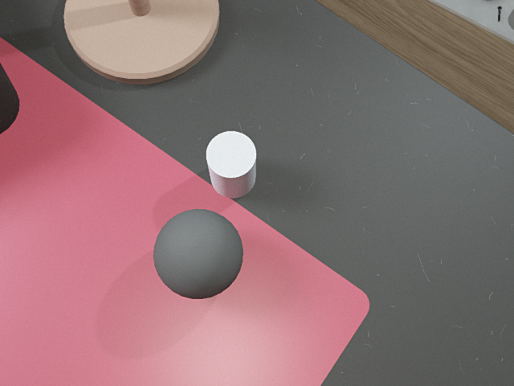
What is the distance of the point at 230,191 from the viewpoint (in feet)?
1.26

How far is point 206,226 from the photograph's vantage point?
0.34m

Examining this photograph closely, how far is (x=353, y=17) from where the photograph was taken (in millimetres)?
1490

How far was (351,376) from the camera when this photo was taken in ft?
1.19

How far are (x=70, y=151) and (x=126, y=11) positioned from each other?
116 mm

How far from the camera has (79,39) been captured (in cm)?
42.2

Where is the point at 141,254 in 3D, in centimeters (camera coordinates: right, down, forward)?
(-7.9, 4.2, 38.6)

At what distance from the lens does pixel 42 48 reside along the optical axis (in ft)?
1.43

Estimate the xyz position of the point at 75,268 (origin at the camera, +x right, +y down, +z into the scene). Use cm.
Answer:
(-12.3, 5.1, 38.2)

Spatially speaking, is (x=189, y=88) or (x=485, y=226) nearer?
(x=485, y=226)

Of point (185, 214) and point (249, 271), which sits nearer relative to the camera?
point (185, 214)

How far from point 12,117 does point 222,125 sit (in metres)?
0.15

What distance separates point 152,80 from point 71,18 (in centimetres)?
7.9

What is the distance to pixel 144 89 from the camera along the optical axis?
1.394 feet

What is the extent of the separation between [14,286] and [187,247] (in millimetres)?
135

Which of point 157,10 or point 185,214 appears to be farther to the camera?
point 157,10

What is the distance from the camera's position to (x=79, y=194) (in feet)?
1.31

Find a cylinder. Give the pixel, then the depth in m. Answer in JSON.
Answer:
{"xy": [231, 164], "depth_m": 0.361}
